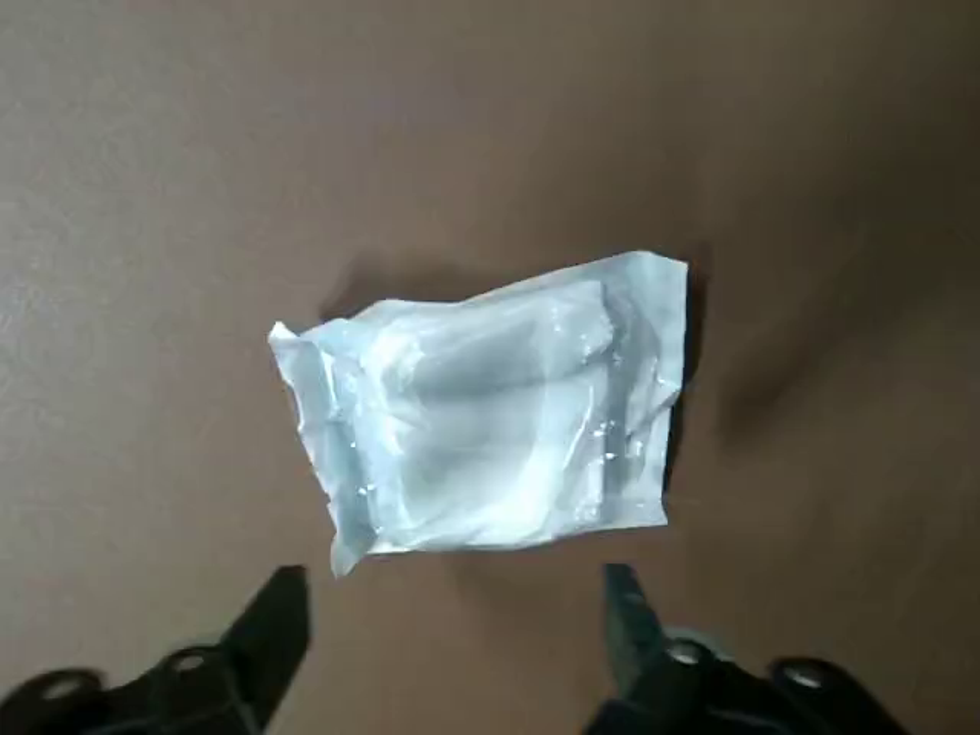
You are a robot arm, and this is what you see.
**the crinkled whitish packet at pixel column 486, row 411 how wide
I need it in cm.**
11.1

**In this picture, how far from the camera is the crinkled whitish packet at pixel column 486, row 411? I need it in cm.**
16.7

